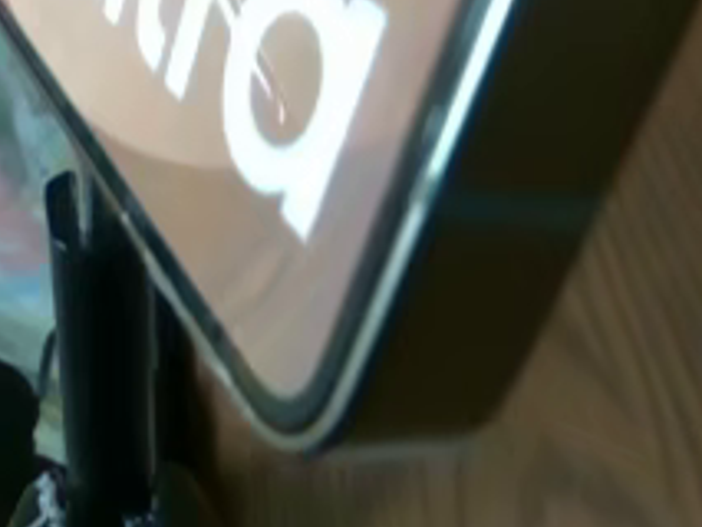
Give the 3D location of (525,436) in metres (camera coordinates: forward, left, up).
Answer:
(0.431, -0.061, -0.063)

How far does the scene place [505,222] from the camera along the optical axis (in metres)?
0.041

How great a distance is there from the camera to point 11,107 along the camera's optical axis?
983 millimetres

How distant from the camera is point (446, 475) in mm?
445

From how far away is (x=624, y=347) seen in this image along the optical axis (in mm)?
424

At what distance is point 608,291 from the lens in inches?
17.26

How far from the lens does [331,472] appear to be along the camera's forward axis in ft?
1.582

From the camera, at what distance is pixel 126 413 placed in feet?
0.277

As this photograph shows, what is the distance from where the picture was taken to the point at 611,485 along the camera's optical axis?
1.315 ft

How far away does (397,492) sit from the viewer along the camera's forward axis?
45.6 cm
